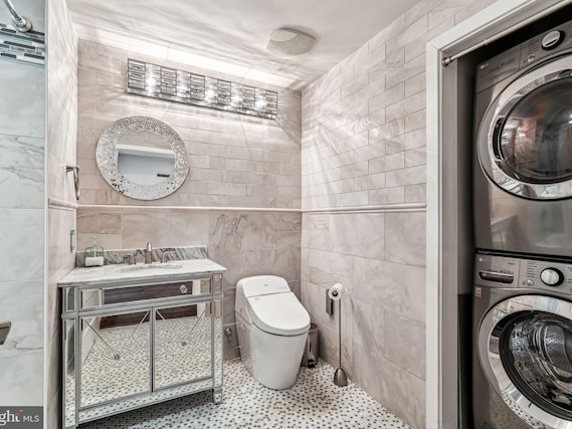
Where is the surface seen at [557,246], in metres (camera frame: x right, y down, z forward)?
(1.10, 0.13, 1.25)

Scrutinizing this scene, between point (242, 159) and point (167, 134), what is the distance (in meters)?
0.63

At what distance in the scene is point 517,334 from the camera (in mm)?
1434

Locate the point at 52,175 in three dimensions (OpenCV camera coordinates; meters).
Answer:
(-1.11, -0.19, 1.54)

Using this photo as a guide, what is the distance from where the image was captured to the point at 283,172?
116 inches

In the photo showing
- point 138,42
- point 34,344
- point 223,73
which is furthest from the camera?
point 223,73

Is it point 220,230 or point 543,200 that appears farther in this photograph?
point 220,230

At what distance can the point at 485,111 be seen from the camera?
1.54 meters

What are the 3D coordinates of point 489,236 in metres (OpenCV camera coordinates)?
(0.99, 0.11, 1.52)

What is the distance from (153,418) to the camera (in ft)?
6.36

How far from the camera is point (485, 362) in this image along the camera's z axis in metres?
1.50

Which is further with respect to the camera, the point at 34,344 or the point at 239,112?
the point at 239,112

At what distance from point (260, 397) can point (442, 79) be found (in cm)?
221

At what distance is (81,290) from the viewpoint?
176 cm

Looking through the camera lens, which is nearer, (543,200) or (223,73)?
(543,200)

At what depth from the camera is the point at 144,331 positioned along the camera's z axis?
6.31 ft

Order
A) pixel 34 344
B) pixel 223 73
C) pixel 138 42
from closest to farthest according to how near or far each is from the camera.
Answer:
1. pixel 34 344
2. pixel 138 42
3. pixel 223 73

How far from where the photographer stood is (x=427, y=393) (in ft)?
5.35

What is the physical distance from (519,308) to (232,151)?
223cm

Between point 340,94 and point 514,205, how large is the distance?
1.52 meters

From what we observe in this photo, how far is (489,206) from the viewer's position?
4.96ft

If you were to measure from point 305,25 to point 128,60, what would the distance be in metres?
1.32

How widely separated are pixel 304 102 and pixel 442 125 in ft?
5.40
